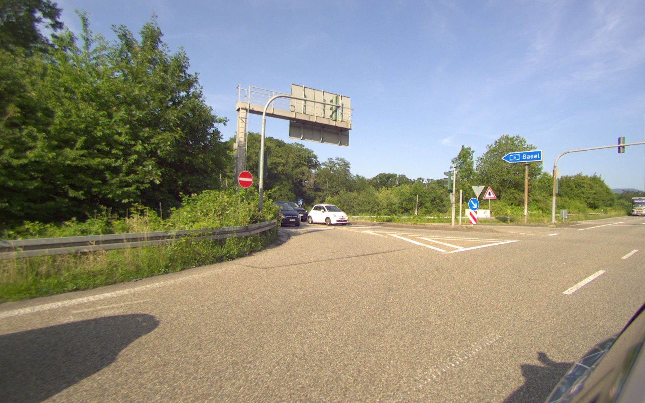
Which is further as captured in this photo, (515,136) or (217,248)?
(515,136)

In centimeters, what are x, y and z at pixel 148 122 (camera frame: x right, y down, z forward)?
(-705, -302, 1386)

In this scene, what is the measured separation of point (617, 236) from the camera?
52.0 ft

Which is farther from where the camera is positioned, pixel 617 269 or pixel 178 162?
pixel 178 162

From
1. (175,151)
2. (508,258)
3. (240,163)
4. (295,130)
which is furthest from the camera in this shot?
(295,130)

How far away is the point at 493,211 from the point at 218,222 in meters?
38.3

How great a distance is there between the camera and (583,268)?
7628mm

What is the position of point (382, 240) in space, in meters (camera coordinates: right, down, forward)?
(2.57, 1.65, 13.37)

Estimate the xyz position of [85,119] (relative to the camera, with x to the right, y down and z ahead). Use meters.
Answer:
(-7.69, -2.49, 11.01)

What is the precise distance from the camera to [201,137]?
13.1 m

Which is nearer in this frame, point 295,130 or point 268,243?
point 268,243

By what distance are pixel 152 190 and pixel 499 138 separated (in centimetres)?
4687

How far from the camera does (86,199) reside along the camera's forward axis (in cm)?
1117

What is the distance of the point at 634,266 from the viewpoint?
26.0 ft

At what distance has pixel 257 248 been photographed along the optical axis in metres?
10.6

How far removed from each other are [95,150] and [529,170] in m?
46.6

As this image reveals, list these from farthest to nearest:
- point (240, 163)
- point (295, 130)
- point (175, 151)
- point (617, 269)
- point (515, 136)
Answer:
point (515, 136), point (295, 130), point (240, 163), point (175, 151), point (617, 269)

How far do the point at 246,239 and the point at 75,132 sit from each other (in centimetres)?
657

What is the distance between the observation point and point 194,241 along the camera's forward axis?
882 centimetres

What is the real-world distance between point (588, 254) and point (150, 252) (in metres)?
12.0

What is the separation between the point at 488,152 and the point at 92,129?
47759mm

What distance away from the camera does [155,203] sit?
42.2 ft

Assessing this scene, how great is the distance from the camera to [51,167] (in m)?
9.51
